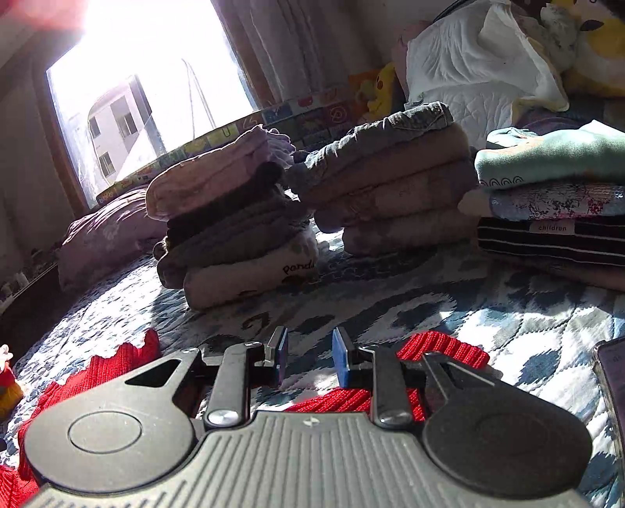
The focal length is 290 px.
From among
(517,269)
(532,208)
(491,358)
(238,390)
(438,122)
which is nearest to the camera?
(238,390)

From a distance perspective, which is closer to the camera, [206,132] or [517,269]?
[517,269]

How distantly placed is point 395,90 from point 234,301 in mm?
1407

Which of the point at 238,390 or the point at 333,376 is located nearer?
the point at 238,390

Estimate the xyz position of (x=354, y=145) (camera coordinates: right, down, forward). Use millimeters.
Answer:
(53, -138, 317)

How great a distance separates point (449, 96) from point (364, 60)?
1268 millimetres

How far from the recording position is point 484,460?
3.7 centimetres

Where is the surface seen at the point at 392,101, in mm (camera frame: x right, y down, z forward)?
(439, -851, 1313)

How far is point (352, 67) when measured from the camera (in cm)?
150.7

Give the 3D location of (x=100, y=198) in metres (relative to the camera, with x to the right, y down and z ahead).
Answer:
(-1.346, -0.425, 1.496)

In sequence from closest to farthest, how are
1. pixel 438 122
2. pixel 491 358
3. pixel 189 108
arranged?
1. pixel 491 358
2. pixel 438 122
3. pixel 189 108

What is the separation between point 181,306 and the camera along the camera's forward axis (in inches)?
18.23

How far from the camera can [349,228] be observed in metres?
0.387

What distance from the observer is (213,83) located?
1.466m

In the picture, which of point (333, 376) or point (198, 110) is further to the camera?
point (198, 110)

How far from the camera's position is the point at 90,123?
1356 mm

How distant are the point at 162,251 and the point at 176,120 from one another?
1.445m

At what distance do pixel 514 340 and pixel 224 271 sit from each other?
352 mm

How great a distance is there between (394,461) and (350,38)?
79.87 inches

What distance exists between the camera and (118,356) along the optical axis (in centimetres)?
33.0

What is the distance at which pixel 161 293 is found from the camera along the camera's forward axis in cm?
56.4

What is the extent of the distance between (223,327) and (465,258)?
0.986 feet

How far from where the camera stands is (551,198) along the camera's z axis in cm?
17.6
